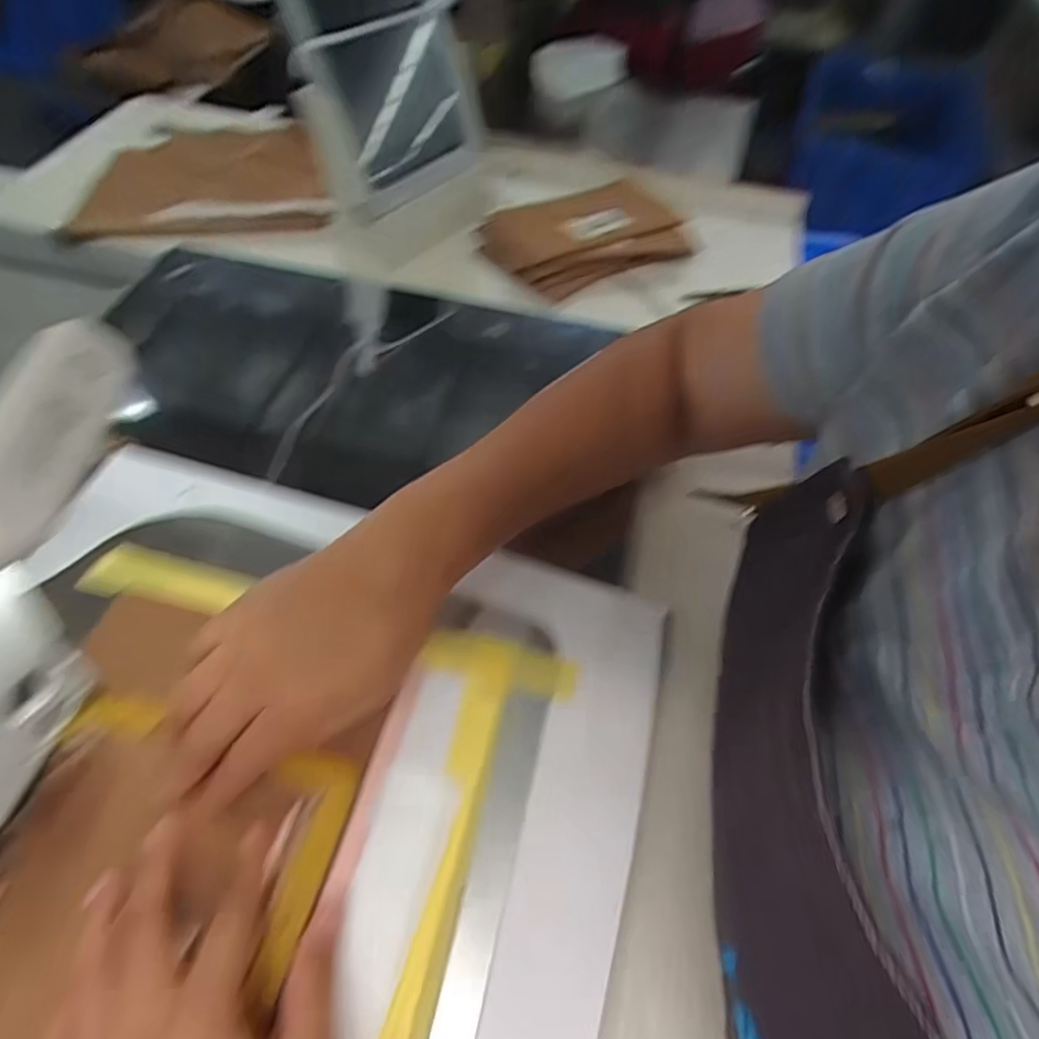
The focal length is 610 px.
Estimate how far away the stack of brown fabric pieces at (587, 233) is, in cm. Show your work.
Edge pixels: (491, 263), (678, 215)
Real size ≈ 19.3 cm
Size in pixels = sqrt((678 - 491)^2 + (263 - 215)^2) = 193 px
Distance from the camera = focal length * real size / size in pixels = 610 * 19.3 / 193 = 61.0 cm
